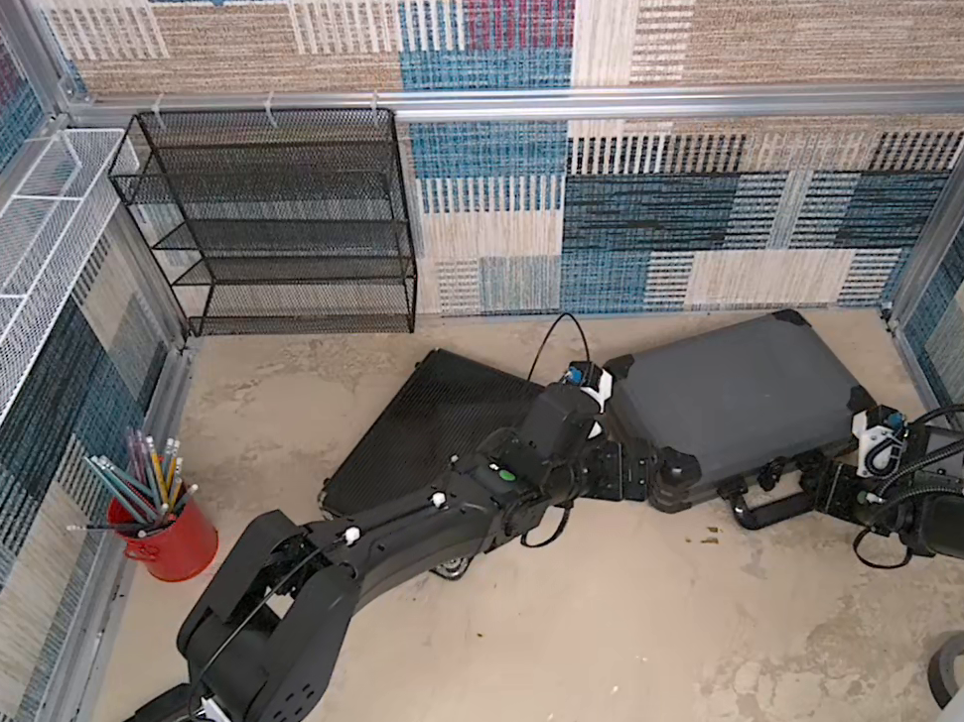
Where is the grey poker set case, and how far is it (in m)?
(744, 401), 0.992 m
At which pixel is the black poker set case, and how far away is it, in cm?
(413, 430), 105.0 cm
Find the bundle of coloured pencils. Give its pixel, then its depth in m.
(162, 493), 0.904 m
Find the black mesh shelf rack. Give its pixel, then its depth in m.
(253, 221), 1.113 m
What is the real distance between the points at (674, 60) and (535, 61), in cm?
17.3
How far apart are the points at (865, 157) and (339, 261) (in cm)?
78.3
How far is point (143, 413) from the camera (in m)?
1.17
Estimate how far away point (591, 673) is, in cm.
87.0
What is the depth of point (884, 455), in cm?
90.0
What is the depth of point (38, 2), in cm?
86.1
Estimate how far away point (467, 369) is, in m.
1.09
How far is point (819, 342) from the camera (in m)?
1.07
